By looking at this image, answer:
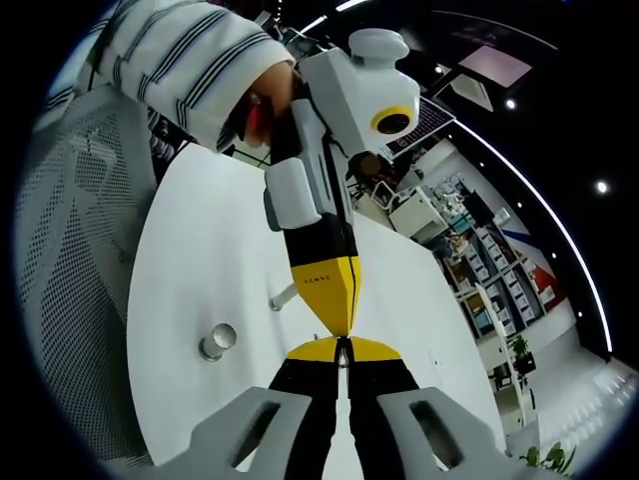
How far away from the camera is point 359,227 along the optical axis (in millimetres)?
585

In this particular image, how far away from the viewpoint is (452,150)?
4.93 m

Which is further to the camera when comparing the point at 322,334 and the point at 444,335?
the point at 444,335

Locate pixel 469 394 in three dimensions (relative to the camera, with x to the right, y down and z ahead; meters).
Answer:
(0.462, 0.504, 0.468)

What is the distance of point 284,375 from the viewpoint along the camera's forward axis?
2.65 inches

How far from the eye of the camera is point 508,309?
3.59 m

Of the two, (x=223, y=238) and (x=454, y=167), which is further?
(x=454, y=167)

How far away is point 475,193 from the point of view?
3.13 metres

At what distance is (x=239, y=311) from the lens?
8.52 inches

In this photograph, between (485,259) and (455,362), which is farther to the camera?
(485,259)

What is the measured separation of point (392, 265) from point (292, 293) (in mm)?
424

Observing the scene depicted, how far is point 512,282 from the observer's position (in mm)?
3715

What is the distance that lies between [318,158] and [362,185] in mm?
2257

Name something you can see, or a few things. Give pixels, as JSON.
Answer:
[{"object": "thin cotter pin", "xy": [342, 355]}]

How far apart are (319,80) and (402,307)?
49.7 centimetres

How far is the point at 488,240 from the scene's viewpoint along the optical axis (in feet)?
14.55

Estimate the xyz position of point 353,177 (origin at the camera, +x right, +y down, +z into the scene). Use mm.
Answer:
(234, -757, 2276)

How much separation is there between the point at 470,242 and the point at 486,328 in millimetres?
2294
